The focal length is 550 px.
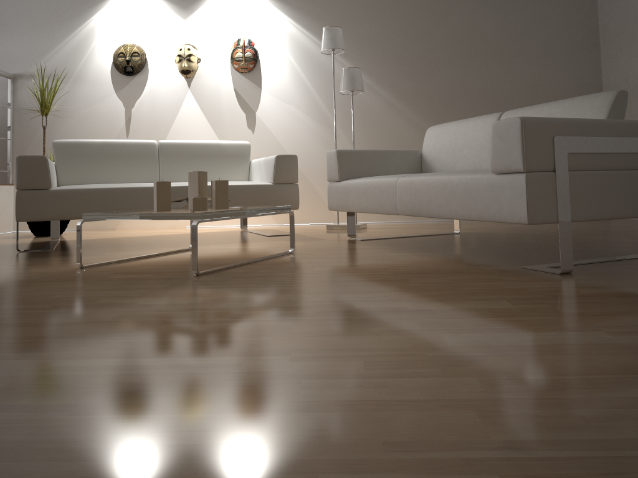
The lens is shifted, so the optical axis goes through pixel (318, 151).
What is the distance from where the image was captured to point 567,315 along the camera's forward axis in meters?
1.38

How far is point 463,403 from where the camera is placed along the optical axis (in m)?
0.85

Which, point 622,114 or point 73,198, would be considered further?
point 73,198

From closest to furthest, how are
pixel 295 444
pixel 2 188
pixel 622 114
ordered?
pixel 295 444, pixel 622 114, pixel 2 188

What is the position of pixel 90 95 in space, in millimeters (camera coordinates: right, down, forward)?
(-2162, -532, 5152)

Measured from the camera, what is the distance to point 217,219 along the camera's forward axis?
2316 mm

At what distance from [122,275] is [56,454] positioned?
1.61 m

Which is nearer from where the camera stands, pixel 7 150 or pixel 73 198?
pixel 73 198

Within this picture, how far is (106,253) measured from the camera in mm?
3111

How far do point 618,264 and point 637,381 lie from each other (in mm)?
1416

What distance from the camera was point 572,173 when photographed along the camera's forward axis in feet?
6.66

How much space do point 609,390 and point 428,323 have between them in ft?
1.64

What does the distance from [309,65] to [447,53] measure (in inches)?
50.4

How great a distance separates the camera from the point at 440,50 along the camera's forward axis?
5.05 metres

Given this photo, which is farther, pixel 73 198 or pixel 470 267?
pixel 73 198

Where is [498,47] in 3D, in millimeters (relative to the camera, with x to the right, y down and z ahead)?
(1659, -962, 5034)

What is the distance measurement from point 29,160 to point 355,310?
8.29ft

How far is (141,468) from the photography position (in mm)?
673

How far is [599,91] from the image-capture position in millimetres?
4973

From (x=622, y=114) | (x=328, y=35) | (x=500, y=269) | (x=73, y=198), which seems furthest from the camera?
(x=328, y=35)

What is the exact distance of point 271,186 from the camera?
3789mm

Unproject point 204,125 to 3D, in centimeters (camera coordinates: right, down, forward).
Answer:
(-107, -25, 509)

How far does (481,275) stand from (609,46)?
3.72 metres
